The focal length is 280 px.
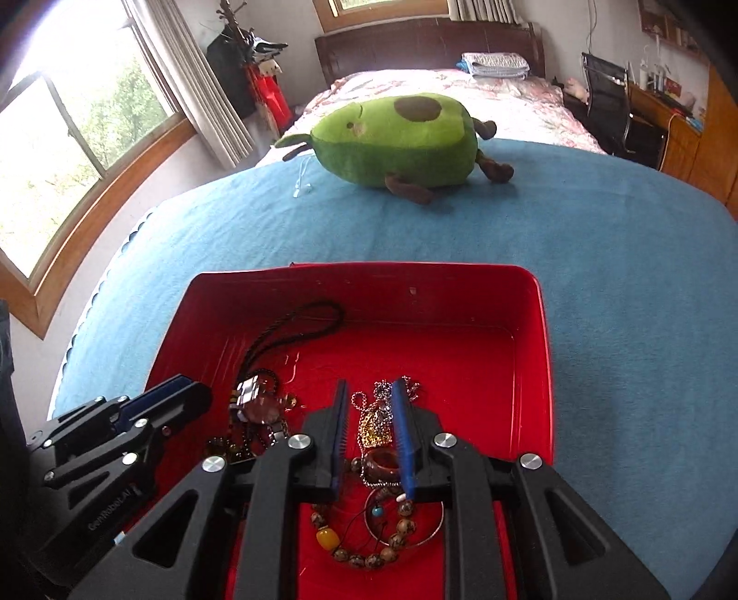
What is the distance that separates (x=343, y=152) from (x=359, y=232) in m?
0.089

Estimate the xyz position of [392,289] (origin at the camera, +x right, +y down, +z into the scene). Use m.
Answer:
(0.014, -0.016, 0.173)

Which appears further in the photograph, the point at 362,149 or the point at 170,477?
the point at 362,149

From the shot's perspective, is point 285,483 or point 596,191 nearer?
point 285,483

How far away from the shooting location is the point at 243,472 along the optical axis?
0.069 m

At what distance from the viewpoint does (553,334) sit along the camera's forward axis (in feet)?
0.567

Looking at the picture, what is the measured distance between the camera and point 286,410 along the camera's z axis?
0.193 metres

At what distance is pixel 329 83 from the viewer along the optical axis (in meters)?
1.774

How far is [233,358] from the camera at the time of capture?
0.232 metres

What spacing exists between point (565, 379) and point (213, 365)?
28.0 cm

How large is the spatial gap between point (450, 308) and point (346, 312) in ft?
0.246

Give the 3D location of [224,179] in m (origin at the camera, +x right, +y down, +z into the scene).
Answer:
(-0.296, -0.278, 0.481)

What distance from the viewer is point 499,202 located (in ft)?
0.820

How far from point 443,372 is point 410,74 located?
2.145 m

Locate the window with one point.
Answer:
[69, 153]

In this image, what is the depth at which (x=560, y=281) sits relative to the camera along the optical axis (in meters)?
0.191

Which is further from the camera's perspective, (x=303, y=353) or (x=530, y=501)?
(x=303, y=353)

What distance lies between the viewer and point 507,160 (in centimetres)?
28.6
